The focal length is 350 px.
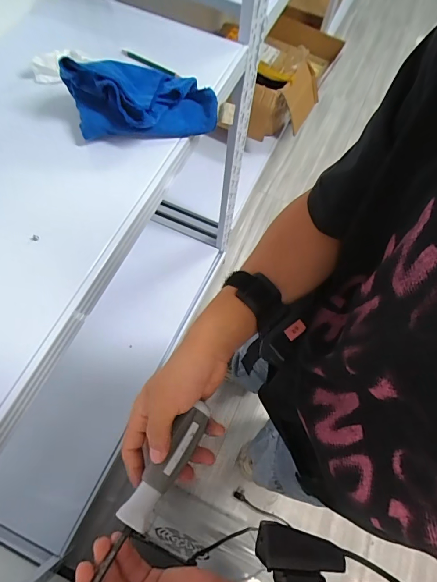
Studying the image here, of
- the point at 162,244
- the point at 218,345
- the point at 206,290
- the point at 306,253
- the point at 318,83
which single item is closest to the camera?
the point at 218,345

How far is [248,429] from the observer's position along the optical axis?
1252 millimetres

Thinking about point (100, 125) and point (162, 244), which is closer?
point (100, 125)

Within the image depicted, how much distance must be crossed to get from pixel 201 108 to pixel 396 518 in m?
0.57

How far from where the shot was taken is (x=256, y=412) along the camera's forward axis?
128.1cm

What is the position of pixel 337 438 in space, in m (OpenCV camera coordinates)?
(0.108, 0.134, 0.322)

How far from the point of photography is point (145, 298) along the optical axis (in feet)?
4.30

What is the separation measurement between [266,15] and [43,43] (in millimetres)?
472

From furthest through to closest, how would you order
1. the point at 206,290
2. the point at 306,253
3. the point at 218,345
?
the point at 206,290 > the point at 306,253 > the point at 218,345

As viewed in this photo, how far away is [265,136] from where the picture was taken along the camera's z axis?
1531 mm

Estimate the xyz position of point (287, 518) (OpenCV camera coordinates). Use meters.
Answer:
(0.222, 0.734, 1.142)

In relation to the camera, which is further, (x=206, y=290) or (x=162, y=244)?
(x=206, y=290)

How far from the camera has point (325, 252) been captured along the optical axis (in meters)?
0.37

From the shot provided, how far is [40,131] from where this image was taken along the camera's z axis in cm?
56.2

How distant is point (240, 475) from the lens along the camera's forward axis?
1189mm

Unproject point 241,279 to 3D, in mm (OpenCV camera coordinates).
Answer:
(24, -12, 355)

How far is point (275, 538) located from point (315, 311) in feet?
0.72

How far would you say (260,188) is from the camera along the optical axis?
1676 millimetres

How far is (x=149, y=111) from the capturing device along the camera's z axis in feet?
1.72

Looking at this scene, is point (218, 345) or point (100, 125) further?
point (100, 125)

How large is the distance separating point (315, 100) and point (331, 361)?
163.9cm

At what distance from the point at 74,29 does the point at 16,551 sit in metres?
1.29

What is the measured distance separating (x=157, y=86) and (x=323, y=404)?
0.52 metres
